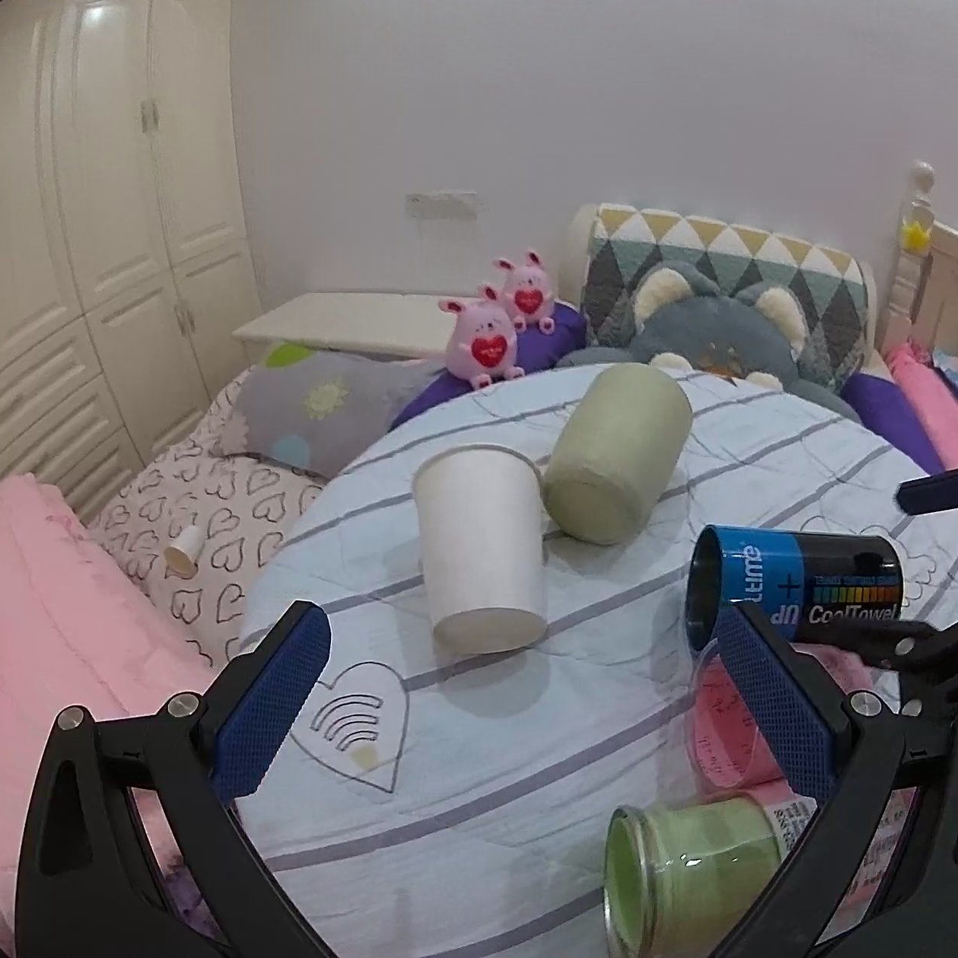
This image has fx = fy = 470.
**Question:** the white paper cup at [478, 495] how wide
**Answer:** 2.3 inches

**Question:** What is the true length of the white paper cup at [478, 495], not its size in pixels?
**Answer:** 4.0 inches

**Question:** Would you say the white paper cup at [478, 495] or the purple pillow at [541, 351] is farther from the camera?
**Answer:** the purple pillow

